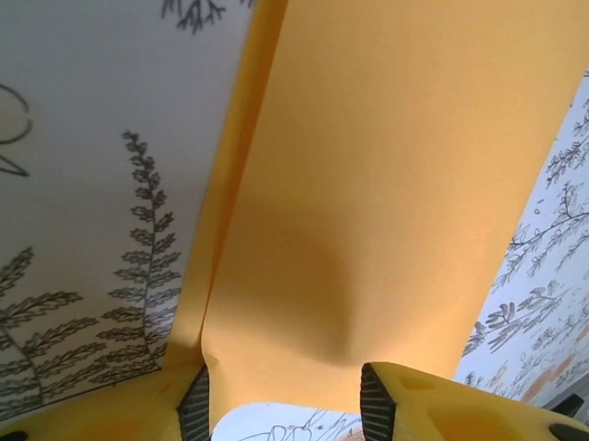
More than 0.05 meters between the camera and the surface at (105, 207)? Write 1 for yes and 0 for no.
1
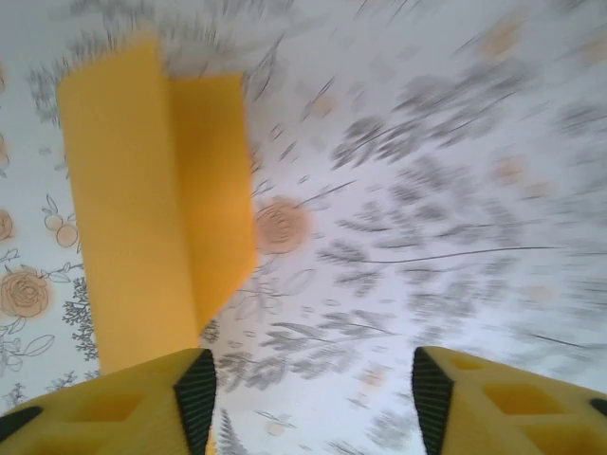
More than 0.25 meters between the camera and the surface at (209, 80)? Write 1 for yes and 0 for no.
0
